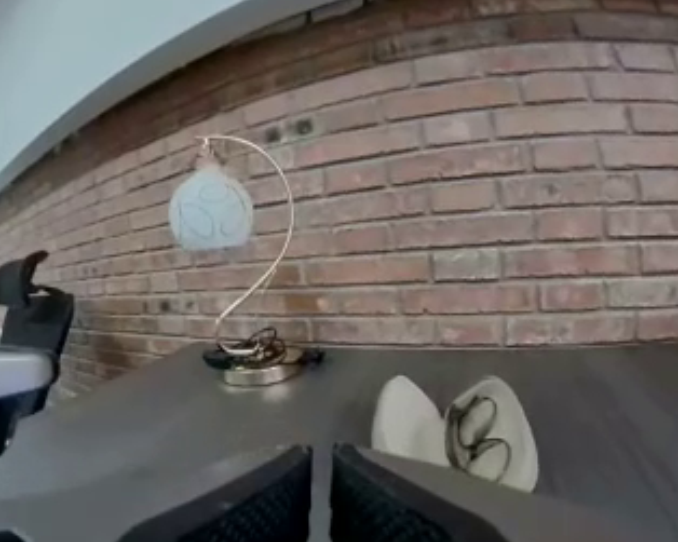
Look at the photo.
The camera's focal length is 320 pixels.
### Estimate how far from the lens point (68,206) is.
Options: 312 millimetres | 956 millimetres | 546 millimetres | 1675 millimetres
956 millimetres

### Taking 800 millimetres as the threshold, is point (355,210) beyond it from the camera?
Options: Yes | No
No

### What's the z-distance of point (476,70) from the camera?
Options: 1010 millimetres | 1429 millimetres | 714 millimetres | 504 millimetres
504 millimetres

### At what distance from the camera does point (316,538) appear?
Options: 358 millimetres | 199 millimetres
199 millimetres

### Of the two, point (249,251) and point (381,266), which one is farther back?
Options: point (381,266) | point (249,251)
point (249,251)

### Now find how far point (355,210) is from point (68,206).
Options: 719 millimetres | 1584 millimetres | 1067 millimetres | 2352 millimetres
1067 millimetres

